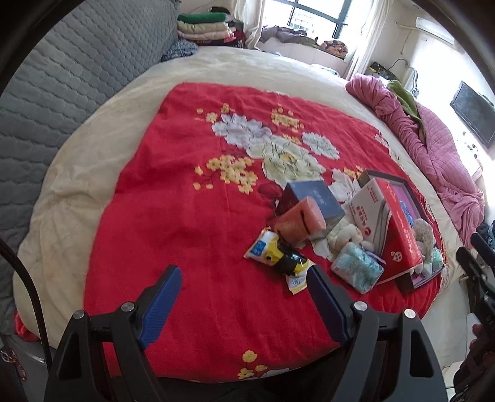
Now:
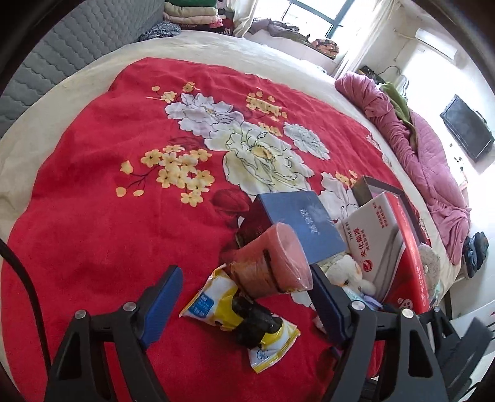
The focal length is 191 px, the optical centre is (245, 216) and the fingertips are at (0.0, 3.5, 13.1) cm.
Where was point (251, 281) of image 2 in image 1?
[287, 229]
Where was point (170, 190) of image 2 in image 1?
[230, 185]
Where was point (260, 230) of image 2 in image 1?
[290, 205]
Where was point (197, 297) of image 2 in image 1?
[255, 244]
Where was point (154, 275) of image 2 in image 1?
[227, 233]
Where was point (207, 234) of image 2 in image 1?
[257, 210]
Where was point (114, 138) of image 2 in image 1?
[180, 151]
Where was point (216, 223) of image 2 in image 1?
[262, 203]
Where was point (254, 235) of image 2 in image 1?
[287, 208]
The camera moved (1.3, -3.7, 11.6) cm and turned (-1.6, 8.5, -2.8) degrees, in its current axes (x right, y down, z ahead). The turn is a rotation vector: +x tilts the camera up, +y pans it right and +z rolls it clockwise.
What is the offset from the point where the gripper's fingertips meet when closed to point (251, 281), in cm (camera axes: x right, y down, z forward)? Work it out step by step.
Same point in image 1: (287, 229)
Lens distortion: small
Corrected for the turn = (287, 229) rotated by (1.6, -8.5, 2.8) degrees = (257, 225)
Parallax in y = 225 − 281 = -56 px
Pixels from centre = 225 − 216 = 9 px
Depth = (focal length × move down − pixels from centre × move ahead) / parallax = (191 × (-3.7) − 9 × 11.6) / (-56) = (-706.7 − 104.4) / (-56) = -811.1 / (-56) = 14.5 cm
Right of the camera ≈ 0.4 cm
Down from the camera ≈ 5.1 cm
From the fingertips = (right, down, depth) − fingertips = (0.4, 5.1, 14.5) − (0.0, 3.5, 13.1) = (0.4, 1.6, 1.4) cm
If I closed now, would that point be between the fingertips? no
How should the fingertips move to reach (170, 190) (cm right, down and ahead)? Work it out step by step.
Same point in image 1: (230, 185)
Lens distortion: too large to triangulate
Estimated depth ≈ 19.4 cm
Right of the camera ≈ -8.2 cm
Down from the camera ≈ -2.8 cm
From the fingertips = (right, down, depth) − fingertips = (-8.2, -2.8, 19.4) − (0.0, 3.5, 13.1) = (-8.2, -6.3, 6.3) cm
If I closed now, would that point be between the fingertips? no
